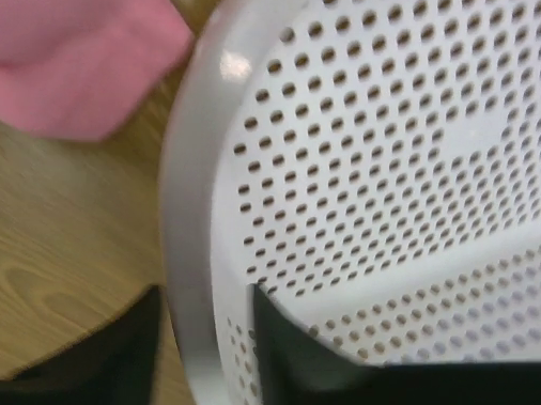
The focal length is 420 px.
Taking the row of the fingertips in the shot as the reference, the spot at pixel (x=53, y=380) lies below it.
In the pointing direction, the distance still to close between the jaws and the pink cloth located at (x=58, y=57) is 0.063 m.
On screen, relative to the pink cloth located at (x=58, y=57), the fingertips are lower.
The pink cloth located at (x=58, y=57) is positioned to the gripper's left.
